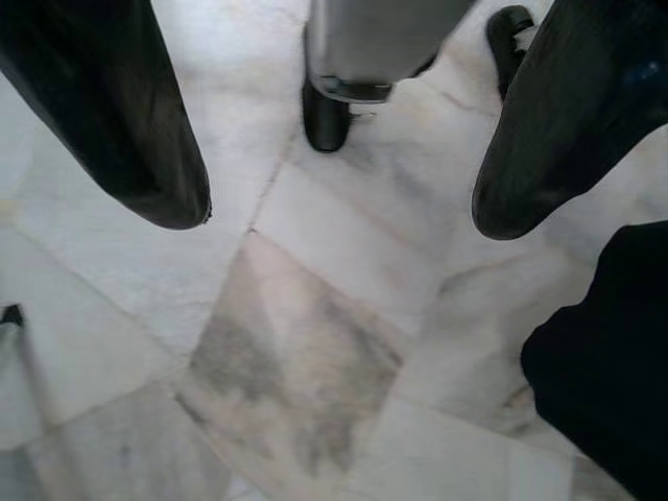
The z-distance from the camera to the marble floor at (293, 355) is six hundred thirty-eight millimetres.
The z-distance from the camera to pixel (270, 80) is five hundred ninety-nine millimetres.
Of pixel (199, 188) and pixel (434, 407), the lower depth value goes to pixel (199, 188).
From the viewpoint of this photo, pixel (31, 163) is five hundred eighty-eight millimetres away.
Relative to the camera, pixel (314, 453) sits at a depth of six hundred fifty-five millimetres.
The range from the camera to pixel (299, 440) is six hundred fifty millimetres.
